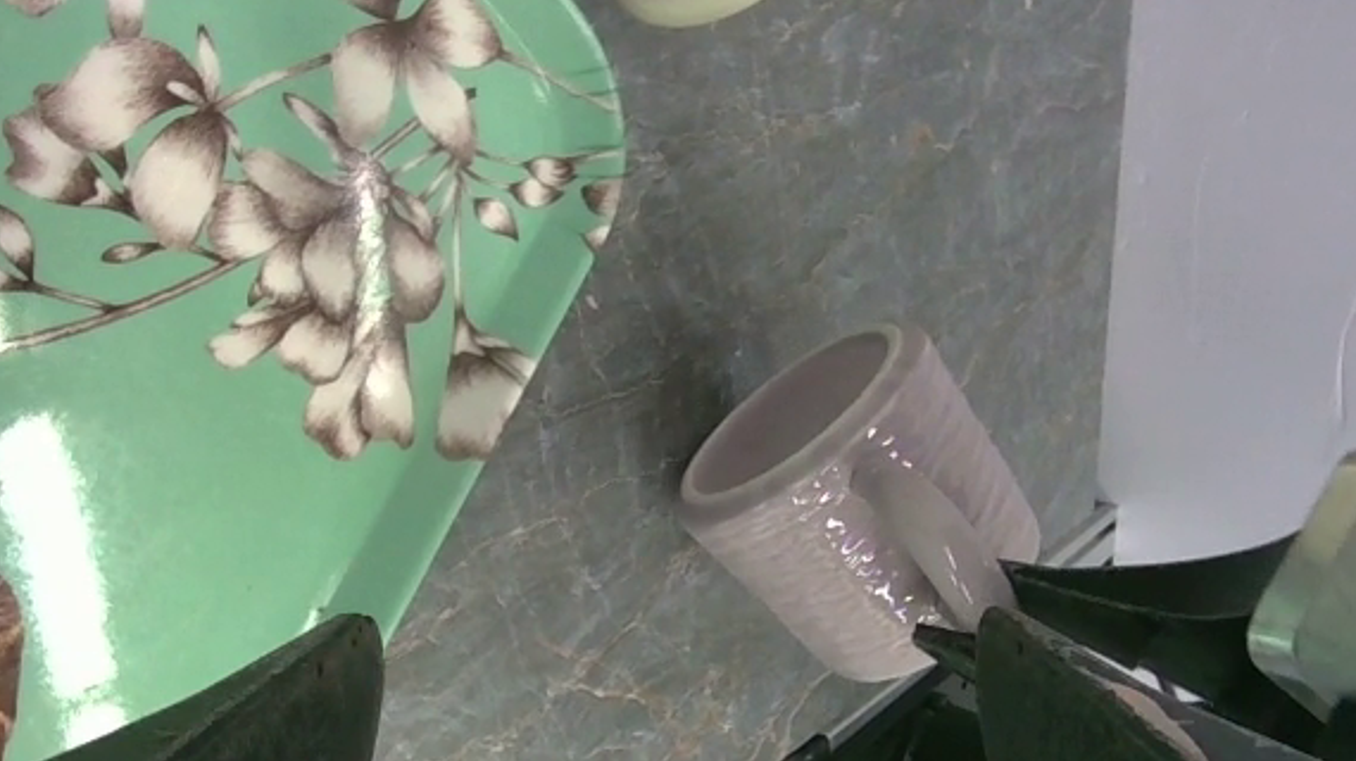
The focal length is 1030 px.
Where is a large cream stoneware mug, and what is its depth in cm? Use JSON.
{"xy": [850, 493], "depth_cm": 31.1}
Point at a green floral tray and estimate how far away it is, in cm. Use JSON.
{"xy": [141, 200], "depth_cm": 22.0}
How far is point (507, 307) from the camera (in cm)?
29.8
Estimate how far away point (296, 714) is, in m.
0.115
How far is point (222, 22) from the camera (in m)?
0.226
